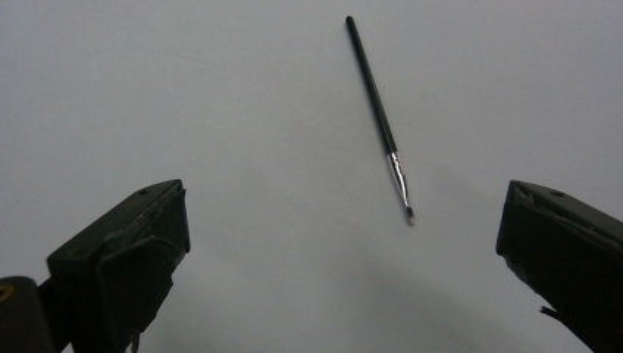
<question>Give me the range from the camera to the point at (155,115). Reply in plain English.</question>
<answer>The z-distance from the camera to the point at (155,115) is 7.8 inches.</answer>
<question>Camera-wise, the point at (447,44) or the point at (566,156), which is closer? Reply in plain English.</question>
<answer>Between the point at (566,156) and the point at (447,44), the nearer to the camera turns out to be the point at (566,156).</answer>
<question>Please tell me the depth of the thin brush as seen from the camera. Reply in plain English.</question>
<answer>Measured from the camera, the thin brush is 7.3 inches away.</answer>
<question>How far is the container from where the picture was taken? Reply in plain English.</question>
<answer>I can't tell, because I don't see any container.</answer>
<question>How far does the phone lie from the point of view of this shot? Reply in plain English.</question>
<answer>This photo doesn't show any phone.</answer>
